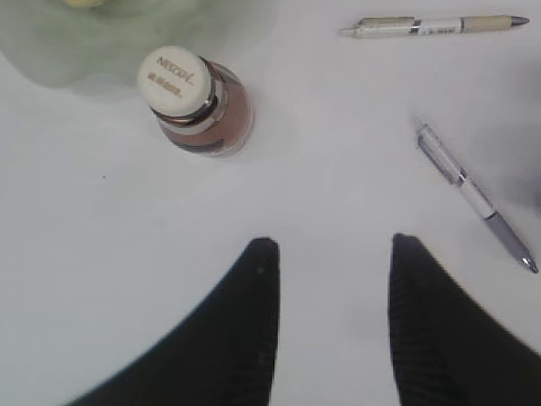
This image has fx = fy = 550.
To be level with the coffee bottle at pixel (194, 99), the gripper must still advance 143 mm.
Measured left/right from the fingertips, the coffee bottle at pixel (194, 99) sits 63 mm to the left.
